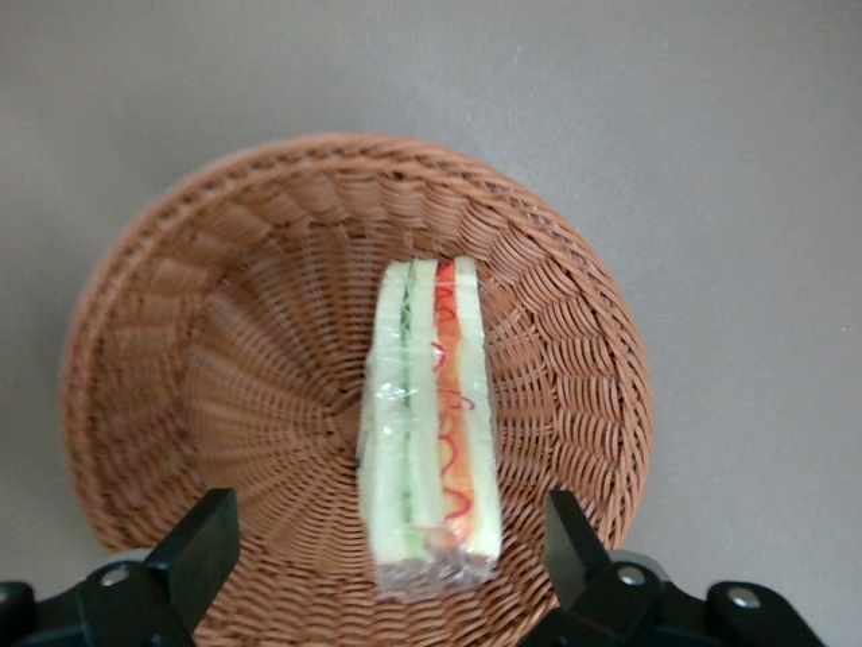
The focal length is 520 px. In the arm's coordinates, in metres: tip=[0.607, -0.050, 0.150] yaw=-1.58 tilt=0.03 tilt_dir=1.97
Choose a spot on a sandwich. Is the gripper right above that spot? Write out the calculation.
Sandwich: pixel (431, 425)
Going straight down, the gripper lands at: (405, 445)
Gap right in the picture ≈ 0.010 m
Gap up in the picture ≈ 0.005 m
Picture right, in the arm's axes = (cos(yaw), sin(yaw)) = (cos(-1.58), sin(-1.58)) = (-0.009, -1.000)
Picture up, in the arm's axes = (-sin(yaw), cos(yaw)) = (1.000, -0.009)
Move = gap right · picture right + gap up · picture up = 0.010 · (-0.009, -1.000) + 0.005 · (1.000, -0.009) = (0.005, -0.010) m
Target = tip + move = (0.607, -0.050) + (0.005, -0.010) = (0.612, -0.060) m
Distance to move = √(0.005² + (-0.010)²) = 0.011 m
Lined up (within 0.02 m)? 0.011 < 0.02, so yes
